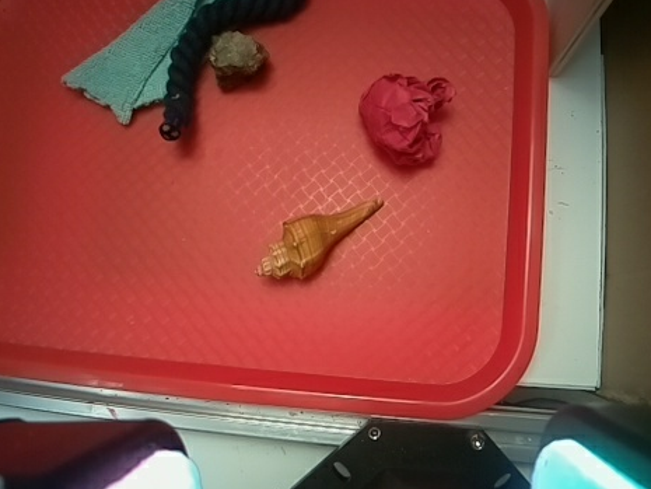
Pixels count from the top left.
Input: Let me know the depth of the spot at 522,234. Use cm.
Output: 27.7 centimetres.
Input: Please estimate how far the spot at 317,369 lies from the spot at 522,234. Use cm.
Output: 15.1 centimetres.
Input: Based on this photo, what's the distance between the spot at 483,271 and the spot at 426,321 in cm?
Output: 4.8 centimetres.
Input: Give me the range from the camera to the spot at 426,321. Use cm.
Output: 28.0 centimetres.
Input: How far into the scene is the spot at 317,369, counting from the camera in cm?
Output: 28.1 centimetres.
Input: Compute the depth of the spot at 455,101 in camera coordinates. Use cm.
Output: 30.2 centimetres.
